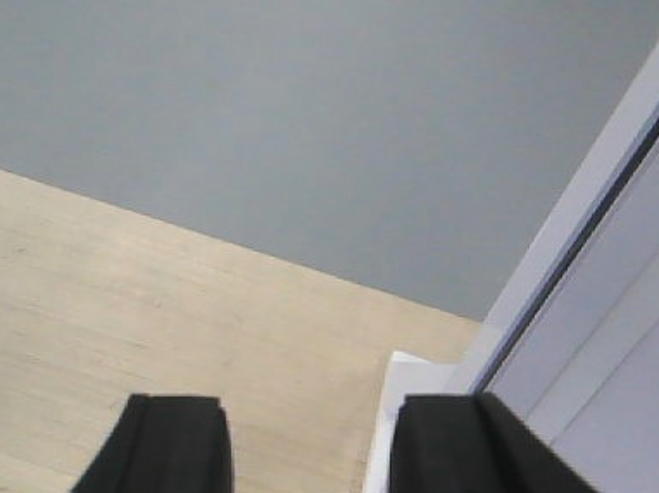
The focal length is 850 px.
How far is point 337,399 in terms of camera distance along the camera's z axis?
126.1 centimetres

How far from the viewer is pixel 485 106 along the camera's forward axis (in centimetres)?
183.8

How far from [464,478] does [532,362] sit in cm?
44.9

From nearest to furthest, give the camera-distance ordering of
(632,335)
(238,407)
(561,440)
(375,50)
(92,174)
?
(632,335), (561,440), (238,407), (92,174), (375,50)

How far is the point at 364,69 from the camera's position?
6.017 feet

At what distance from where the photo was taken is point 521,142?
1783 millimetres

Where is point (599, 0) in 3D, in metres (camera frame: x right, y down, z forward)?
(0.702, -0.641, 2.247)

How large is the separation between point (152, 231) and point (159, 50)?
0.497 meters

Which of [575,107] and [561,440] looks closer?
[561,440]

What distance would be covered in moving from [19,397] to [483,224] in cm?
86.2

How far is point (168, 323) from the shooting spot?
128.5cm

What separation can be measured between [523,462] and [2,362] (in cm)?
119.2

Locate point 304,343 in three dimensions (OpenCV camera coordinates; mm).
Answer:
(-38, 150, 1315)

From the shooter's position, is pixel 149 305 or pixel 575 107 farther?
pixel 575 107

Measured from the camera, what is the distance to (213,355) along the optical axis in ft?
4.151

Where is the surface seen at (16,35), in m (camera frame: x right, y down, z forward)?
(-0.608, -0.412, 1.662)

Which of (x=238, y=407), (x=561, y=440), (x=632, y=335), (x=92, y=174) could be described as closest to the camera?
(x=632, y=335)

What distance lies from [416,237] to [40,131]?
0.688 metres

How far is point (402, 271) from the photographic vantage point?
1.473 m

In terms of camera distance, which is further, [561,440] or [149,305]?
[149,305]

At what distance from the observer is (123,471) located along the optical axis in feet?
0.317

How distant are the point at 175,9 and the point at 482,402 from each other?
1827 millimetres

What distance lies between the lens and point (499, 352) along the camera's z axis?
0.572m
